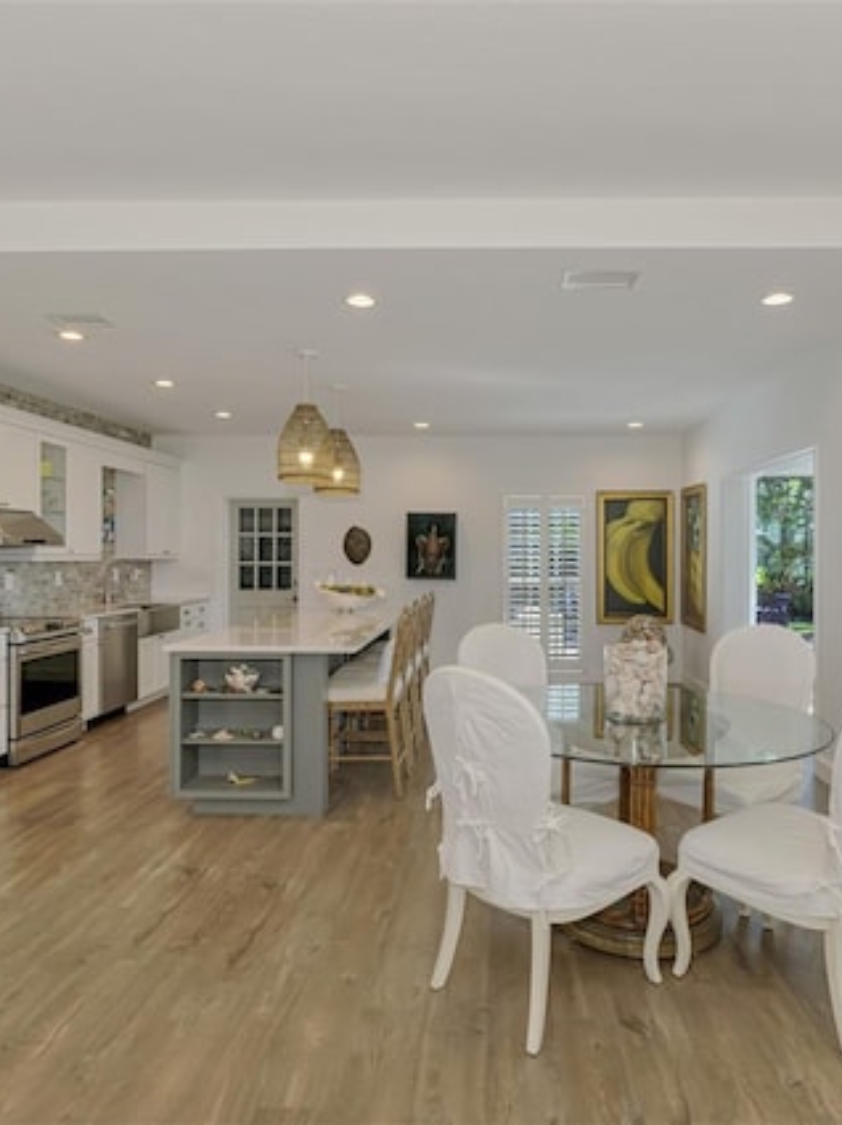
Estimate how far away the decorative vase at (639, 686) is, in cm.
265.0
